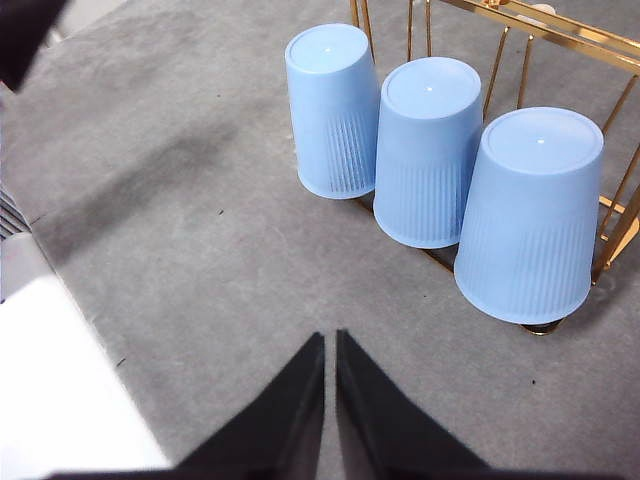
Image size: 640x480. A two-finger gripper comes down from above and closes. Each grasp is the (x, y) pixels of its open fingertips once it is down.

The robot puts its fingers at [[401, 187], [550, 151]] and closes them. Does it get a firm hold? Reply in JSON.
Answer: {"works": false, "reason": "finger_hits_object"}

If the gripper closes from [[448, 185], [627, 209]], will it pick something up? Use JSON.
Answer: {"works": true}

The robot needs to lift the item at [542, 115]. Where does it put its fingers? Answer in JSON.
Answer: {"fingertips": [[453, 215], [620, 195]]}

